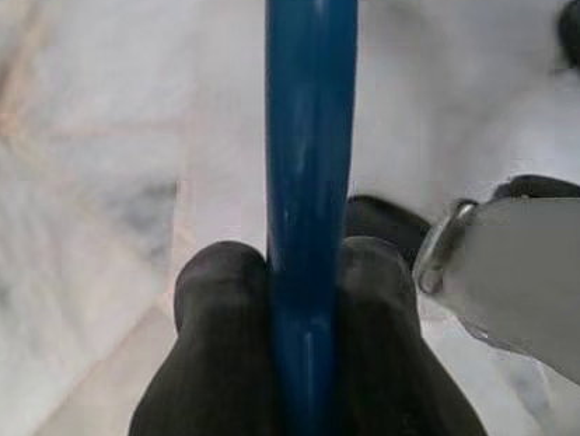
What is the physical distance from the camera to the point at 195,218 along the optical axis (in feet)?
2.143

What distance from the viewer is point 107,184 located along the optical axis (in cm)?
65.5

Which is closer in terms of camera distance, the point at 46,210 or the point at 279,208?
the point at 279,208

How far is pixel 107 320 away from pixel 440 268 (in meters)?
0.480

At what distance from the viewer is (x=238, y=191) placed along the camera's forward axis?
0.649 meters

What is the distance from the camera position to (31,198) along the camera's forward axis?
662mm

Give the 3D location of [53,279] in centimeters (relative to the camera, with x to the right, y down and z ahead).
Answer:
(-29.1, 7.6, 66.8)

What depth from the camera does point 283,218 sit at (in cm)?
6.9

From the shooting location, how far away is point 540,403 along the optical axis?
0.652 meters

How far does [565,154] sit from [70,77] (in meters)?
0.568

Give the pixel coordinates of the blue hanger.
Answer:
(311, 138)

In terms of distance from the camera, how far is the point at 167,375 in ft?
0.227

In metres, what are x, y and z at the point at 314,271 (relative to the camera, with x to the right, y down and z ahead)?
(0.003, 0.007, 0.070)

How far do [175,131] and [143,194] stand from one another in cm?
8.3

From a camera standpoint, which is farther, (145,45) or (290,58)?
(145,45)

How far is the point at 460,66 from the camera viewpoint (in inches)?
25.28

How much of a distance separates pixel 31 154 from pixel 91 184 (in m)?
0.084
